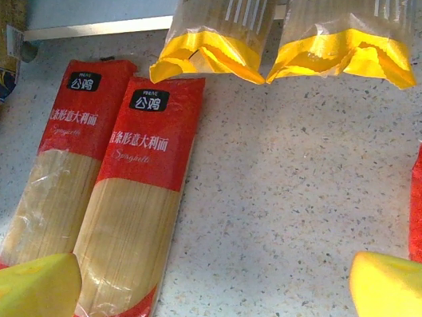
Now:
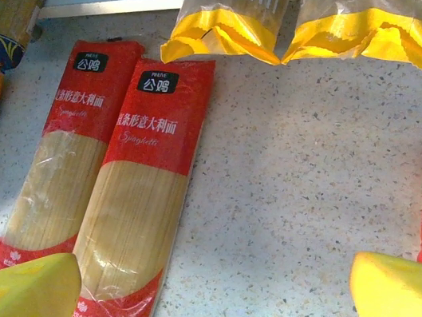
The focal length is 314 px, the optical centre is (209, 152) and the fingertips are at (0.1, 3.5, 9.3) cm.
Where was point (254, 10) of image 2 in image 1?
[238, 32]
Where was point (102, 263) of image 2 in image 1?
[96, 281]
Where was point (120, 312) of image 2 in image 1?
out of view
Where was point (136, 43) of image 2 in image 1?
[128, 62]
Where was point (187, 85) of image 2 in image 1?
[177, 103]
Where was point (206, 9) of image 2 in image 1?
[192, 32]
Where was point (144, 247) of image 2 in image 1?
[138, 263]
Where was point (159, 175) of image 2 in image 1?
[152, 191]
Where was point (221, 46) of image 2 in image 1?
[208, 65]
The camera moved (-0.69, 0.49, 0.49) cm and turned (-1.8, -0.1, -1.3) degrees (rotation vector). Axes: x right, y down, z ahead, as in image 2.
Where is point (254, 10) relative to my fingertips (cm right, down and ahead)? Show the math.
In image 1: (238, 32)
Lens distortion: small
Corrected for the turn = (238, 32) rotated by (1.8, 0.1, 1.3) degrees = (242, 21)
Parallax in x = 242 - 254 = -12 px
Pixels from centre = 242 - 209 = 33 px
Depth = (focal length * move right - pixels from centre * move ahead) / parallax = (314 * (-0.69) - 33 * 0.49) / (-12) = (-216.66 - 16.17) / (-12) = -232.83 / (-12) = 19.4 cm
Right of the camera = (x - centre x) * depth / focal length = (254 - 209) * 19.4 / 314 = 2.8 cm
Down from the camera = (y - centre y) * depth / focal length = (10 - 152) * 19.4 / 314 = -8.8 cm
From the fingertips = (right, down, depth) - fingertips = (2.8, -8.8, 19.4) - (0.1, 3.5, 9.3) = (2.7, -12.3, 10.1) cm
Between the fingers? no
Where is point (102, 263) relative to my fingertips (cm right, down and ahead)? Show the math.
In image 1: (96, 281)
Lens distortion: small
Corrected for the turn = (96, 281) rotated by (1.8, 0.1, 1.3) degrees = (95, 267)
Parallax in x = 95 - 102 = -7 px, too small to triangulate
Depth: about 24.2 cm
Right of the camera: about -8.3 cm
Down from the camera: about 8.7 cm
From the fingertips = (right, down, depth) - fingertips = (-8.3, 8.7, 24.2) - (0.1, 3.5, 9.3) = (-8.4, 5.2, 14.9) cm
Between the fingers? no
